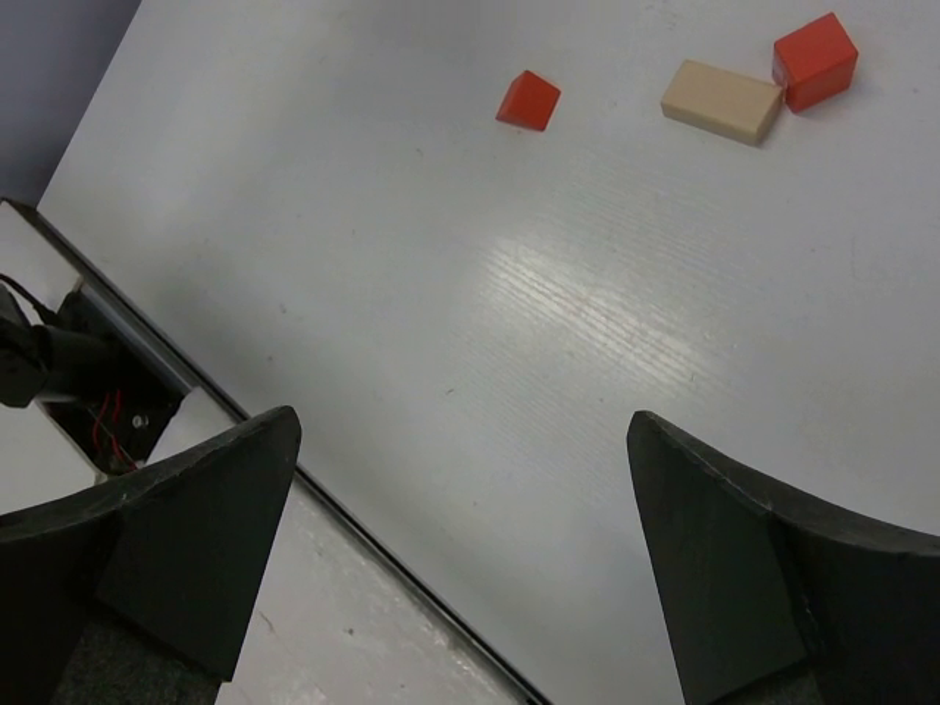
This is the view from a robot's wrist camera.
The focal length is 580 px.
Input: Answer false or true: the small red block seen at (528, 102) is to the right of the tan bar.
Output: false
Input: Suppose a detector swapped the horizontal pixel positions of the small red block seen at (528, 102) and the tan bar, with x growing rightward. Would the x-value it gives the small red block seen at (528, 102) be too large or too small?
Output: too large
